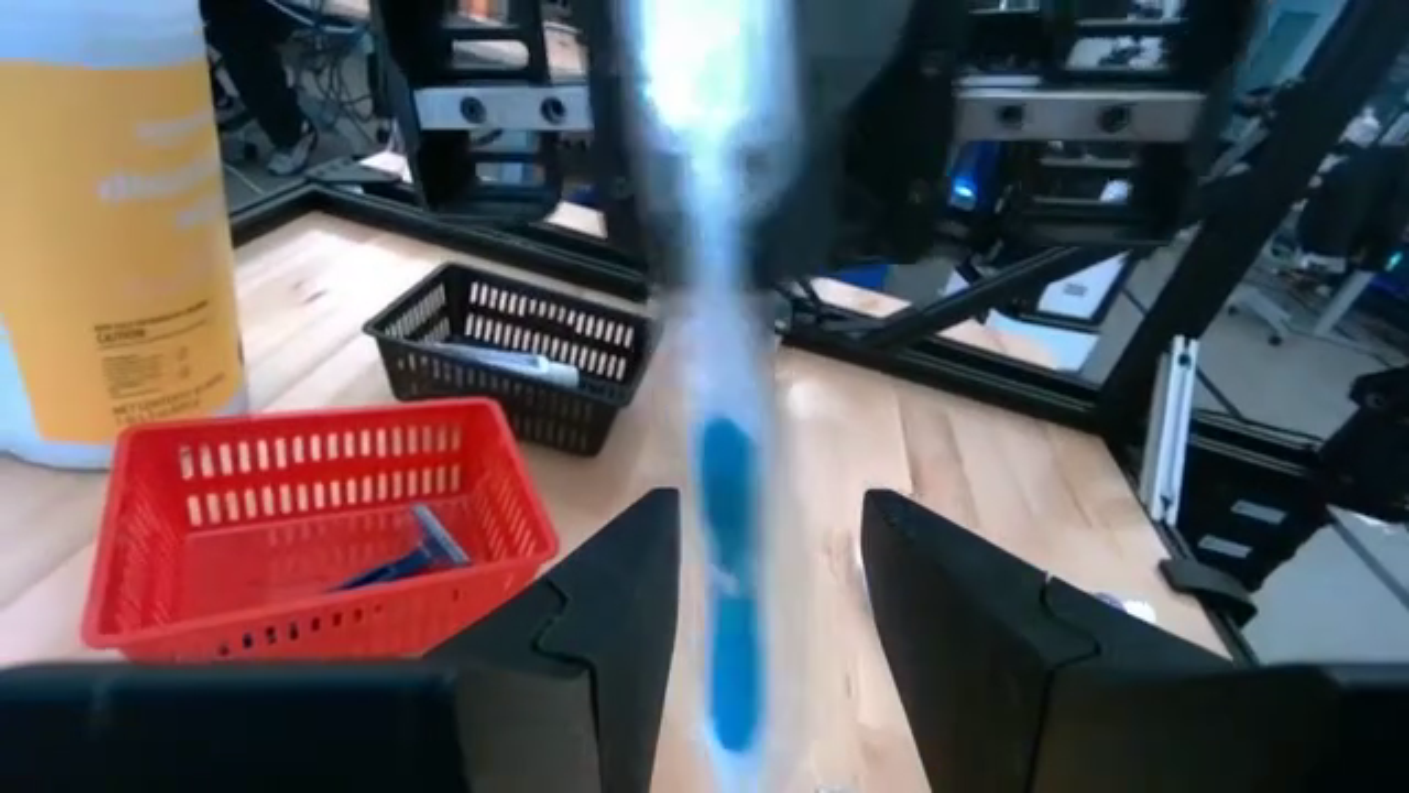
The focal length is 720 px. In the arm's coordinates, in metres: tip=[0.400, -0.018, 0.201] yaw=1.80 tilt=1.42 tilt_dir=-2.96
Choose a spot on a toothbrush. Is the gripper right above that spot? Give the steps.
Toothbrush: at (716, 441)
Where the gripper would land: (762, 562)
Error right in the picture ~ -0.013 m
Error up in the picture ~ 0.001 m
Picture right, in the arm's axes = (cos(yaw), sin(yaw)) = (cos(1.80), sin(1.80)) = (-0.227, 0.974)
Picture up, in the arm's axes = (-sin(yaw), cos(yaw)) = (-0.974, -0.227)
Move = error right * picture right + error up * picture up = -0.013 * (-0.227, 0.974) + 0.001 * (-0.974, -0.227) = (0.002, -0.013) m
Target = tip + move = (0.400, -0.018) + (0.002, -0.013) = (0.402, -0.031) m
Distance to move = sqrt(0.002**2 + (-0.013)**2) = 0.013 m
Lined up (within 0.02 m)? 0.013 < 0.02, so yes
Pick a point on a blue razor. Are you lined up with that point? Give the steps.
Blue razor: at (430, 540)
Where the gripper would land: (762, 562)
Error right in the picture ~ -0.098 m
Error up in the picture ~ 0.172 m
Picture right, in the arm's axes = (cos(yaw), sin(yaw)) = (cos(1.80), sin(1.80)) = (-0.227, 0.974)
Picture up, in the arm's axes = (-sin(yaw), cos(yaw)) = (-0.974, -0.227)
Move = error right * picture right + error up * picture up = -0.098 * (-0.227, 0.974) + 0.172 * (-0.974, -0.227) = (-0.145, -0.134) m
Target = tip + move = (0.400, -0.018) + (-0.145, -0.134) = (0.255, -0.152) m
Distance to move = sqrt((-0.145)**2 + (-0.134)**2) = 0.197 m
Lined up (within 0.02 m)? 0.197 >= 0.02, so no
